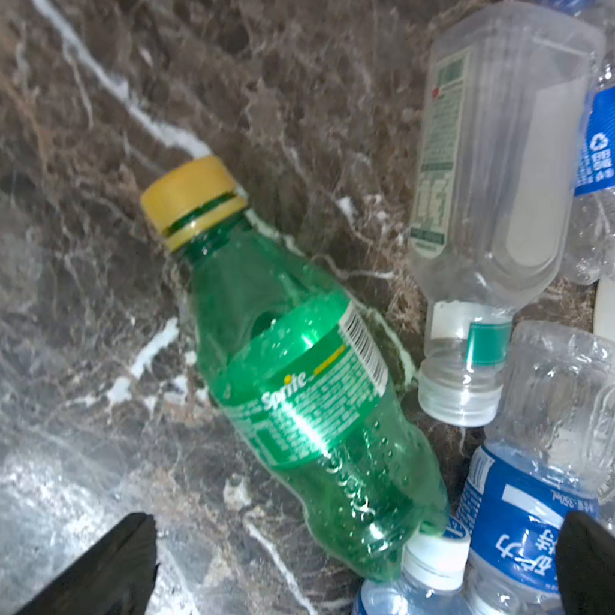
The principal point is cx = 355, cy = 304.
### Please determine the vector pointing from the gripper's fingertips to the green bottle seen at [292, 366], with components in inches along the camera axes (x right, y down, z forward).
[-0.8, -1.3, 1.5]

